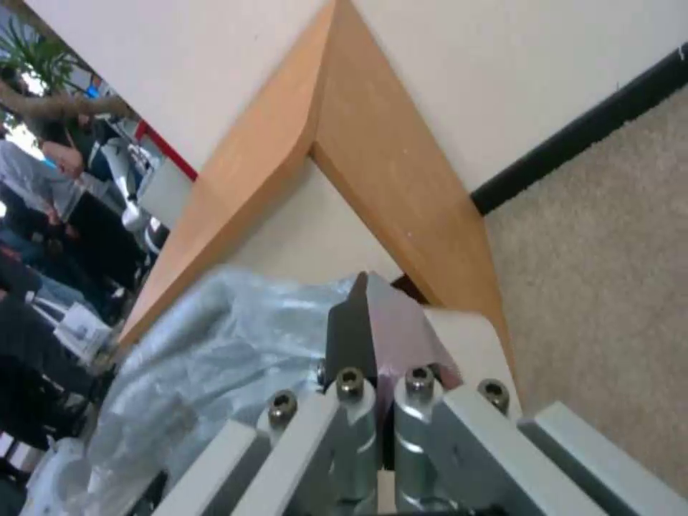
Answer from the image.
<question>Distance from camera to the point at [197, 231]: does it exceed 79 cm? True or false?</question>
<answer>False.</answer>
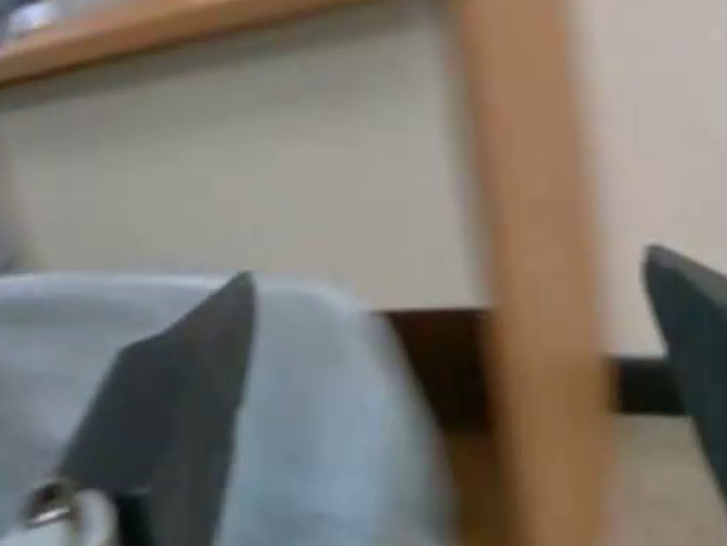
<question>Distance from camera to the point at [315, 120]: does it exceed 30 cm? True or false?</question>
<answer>True.</answer>
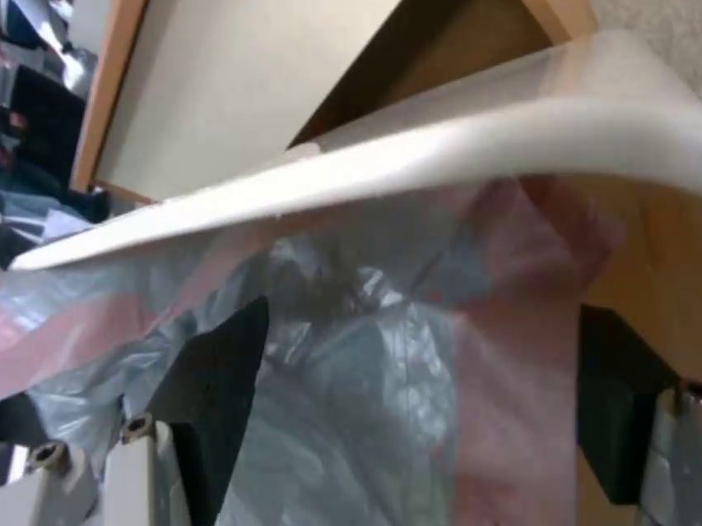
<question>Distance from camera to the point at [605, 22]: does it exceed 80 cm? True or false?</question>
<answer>False.</answer>
